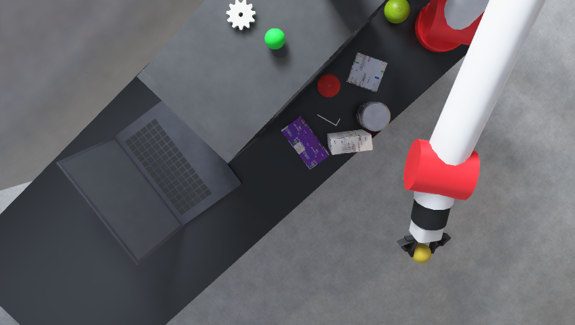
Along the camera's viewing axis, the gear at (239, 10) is 72 centimetres out.
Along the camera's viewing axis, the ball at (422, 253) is 95 centimetres out.
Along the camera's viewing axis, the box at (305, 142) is 115 centimetres out.
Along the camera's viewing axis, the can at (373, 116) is 109 centimetres out.
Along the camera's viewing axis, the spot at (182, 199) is 125 centimetres out.
